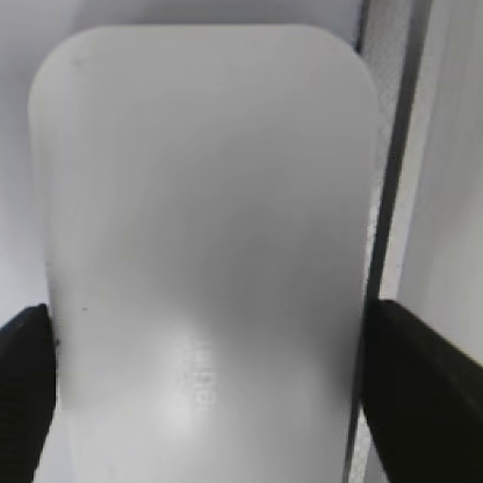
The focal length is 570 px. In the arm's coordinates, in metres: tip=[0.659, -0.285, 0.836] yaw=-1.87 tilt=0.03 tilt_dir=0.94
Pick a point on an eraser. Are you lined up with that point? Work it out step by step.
Eraser: at (204, 256)
Spot straight below the gripper: (207, 341)
Offset right in the picture ~ 0.000 m
Offset up in the picture ~ 0.024 m
Picture right, in the arm's axes = (cos(yaw), sin(yaw)) = (cos(-1.87), sin(-1.87)) = (-0.295, -0.956)
Picture up, in the arm's axes = (-sin(yaw), cos(yaw)) = (0.956, -0.295)
Move = offset right * picture right + offset up * picture up = 0.000 * (-0.295, -0.956) + 0.024 * (0.956, -0.295) = (0.023, -0.007) m
New position = tip + move = (0.659, -0.285) + (0.023, -0.007) = (0.682, -0.292) m
Length of the move = sqrt(0.023**2 + (-0.007)**2) = 0.024 m
Lined up (within 0.02 m)? 0.024 >= 0.02, so no
